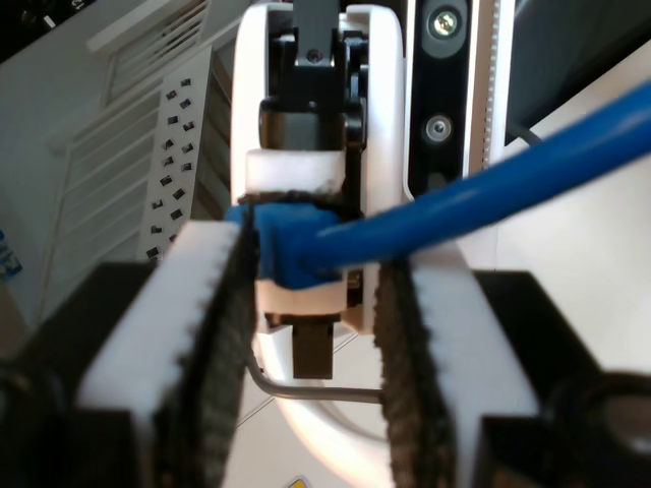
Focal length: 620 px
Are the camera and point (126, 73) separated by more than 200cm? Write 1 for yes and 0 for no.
1
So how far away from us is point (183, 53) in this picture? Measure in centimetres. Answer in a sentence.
From where the picture was taken, point (183, 53) is about 370.9cm away.
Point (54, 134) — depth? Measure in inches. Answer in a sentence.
Point (54, 134) is at a depth of 138.8in.
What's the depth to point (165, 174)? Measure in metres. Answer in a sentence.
Relative to the camera, point (165, 174) sits at a depth of 3.530m.
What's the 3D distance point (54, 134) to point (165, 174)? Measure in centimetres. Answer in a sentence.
Taking depth into account, point (54, 134) and point (165, 174) are 65.9cm apart.
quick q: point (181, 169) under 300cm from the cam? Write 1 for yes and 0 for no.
0
